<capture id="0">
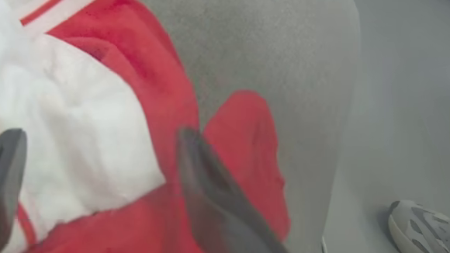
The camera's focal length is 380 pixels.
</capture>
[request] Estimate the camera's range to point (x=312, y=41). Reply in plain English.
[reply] Estimated at 319mm.
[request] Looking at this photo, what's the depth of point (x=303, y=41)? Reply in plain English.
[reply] Somewhere near 314mm.
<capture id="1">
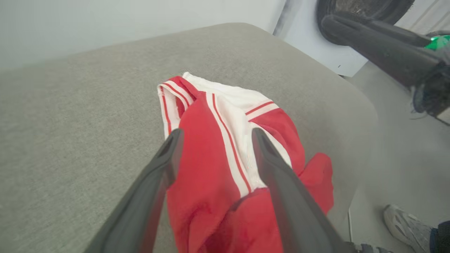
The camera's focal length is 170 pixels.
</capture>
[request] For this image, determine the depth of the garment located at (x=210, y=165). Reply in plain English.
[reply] It's about 158mm away.
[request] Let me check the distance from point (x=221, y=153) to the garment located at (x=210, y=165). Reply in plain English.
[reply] That's roughly 15mm.
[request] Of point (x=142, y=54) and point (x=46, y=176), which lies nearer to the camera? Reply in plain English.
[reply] I'd say point (x=46, y=176).
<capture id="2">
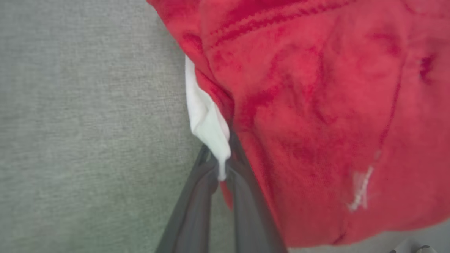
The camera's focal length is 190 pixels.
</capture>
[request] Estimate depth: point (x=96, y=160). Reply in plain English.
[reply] The depth is 107mm.
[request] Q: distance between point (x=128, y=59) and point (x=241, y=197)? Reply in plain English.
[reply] About 118mm apart.
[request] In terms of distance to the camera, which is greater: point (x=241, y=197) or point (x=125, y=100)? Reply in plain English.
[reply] Point (x=125, y=100).
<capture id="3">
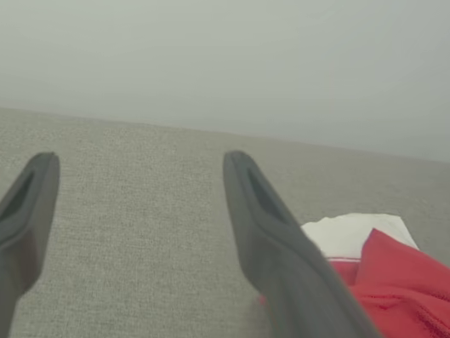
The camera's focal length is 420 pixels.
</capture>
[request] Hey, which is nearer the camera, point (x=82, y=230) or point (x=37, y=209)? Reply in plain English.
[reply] Pretty sure it's point (x=37, y=209).
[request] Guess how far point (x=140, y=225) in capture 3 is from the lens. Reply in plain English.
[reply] Maybe 312mm.
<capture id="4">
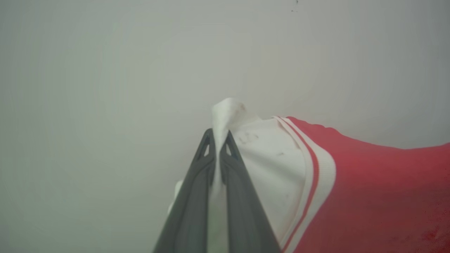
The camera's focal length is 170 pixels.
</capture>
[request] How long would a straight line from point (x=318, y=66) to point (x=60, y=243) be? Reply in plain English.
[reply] It's about 722mm.
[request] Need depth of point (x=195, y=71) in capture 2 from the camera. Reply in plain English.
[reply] It's 129mm away.
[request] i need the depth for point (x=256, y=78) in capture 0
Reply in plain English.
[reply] 259mm or so.
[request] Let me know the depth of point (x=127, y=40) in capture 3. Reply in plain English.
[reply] It's 569mm away.
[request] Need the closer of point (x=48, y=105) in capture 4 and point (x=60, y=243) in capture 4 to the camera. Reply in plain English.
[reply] Point (x=48, y=105) in capture 4 is the nearer one.
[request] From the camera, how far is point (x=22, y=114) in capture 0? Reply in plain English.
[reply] Roughly 117mm.
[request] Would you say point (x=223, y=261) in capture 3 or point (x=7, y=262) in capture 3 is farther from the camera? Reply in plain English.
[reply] Point (x=223, y=261) in capture 3, it's more distant.
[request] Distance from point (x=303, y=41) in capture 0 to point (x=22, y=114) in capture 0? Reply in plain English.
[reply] About 241mm apart.
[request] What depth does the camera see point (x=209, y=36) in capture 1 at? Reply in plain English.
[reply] Maybe 440mm.
